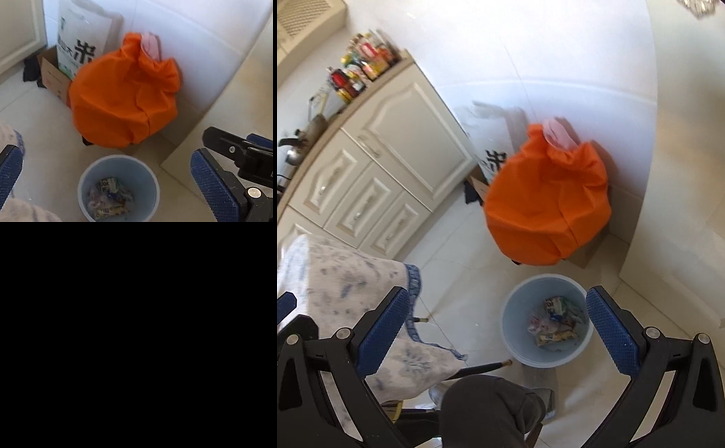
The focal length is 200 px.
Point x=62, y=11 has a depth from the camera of 64.7 cm.
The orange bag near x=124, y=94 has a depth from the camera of 63.7 cm.
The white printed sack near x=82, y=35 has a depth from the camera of 65.6 cm.
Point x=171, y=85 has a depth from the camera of 62.9 cm.
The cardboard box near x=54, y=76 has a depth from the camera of 85.6 cm.
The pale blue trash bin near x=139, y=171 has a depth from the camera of 64.5 cm.
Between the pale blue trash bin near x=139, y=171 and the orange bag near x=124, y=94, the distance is 25.2 cm.
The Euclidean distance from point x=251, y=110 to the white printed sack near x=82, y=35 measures 58.2 cm.
